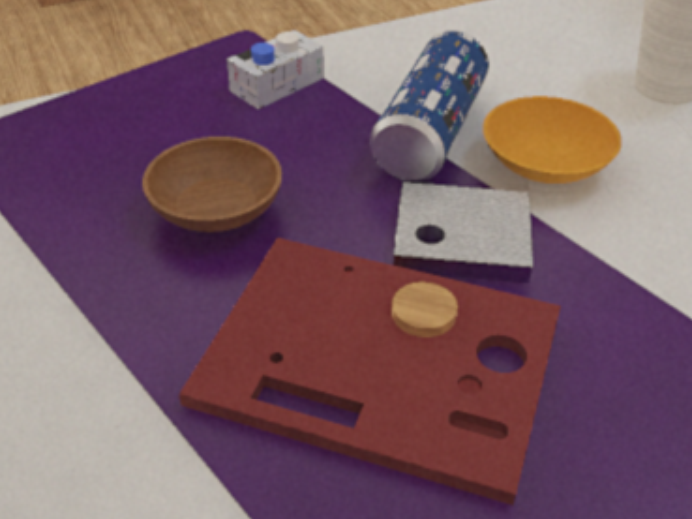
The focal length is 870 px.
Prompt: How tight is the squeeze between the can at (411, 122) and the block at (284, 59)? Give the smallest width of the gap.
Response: 0.077 m

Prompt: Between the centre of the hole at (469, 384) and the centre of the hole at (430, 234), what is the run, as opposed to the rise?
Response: 0.117 m

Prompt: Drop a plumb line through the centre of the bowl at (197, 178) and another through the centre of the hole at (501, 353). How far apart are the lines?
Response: 0.221 m

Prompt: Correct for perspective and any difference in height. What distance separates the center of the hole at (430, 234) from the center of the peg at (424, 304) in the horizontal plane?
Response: 0.065 m

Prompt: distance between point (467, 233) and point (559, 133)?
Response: 0.149 m

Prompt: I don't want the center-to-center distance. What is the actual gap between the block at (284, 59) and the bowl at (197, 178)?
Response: 0.077 m

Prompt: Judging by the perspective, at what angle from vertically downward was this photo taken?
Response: 48°

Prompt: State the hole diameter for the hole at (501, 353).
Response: 0.028 m

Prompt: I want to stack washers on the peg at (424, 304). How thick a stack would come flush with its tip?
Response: 0.007 m

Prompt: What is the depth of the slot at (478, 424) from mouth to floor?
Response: 0.007 m

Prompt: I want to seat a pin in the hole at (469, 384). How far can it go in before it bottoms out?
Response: 0.004 m

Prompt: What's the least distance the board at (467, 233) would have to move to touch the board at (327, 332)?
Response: 0.005 m

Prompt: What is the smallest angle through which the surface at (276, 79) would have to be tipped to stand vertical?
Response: 1°

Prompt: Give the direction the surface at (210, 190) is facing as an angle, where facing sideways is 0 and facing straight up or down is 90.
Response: 89°

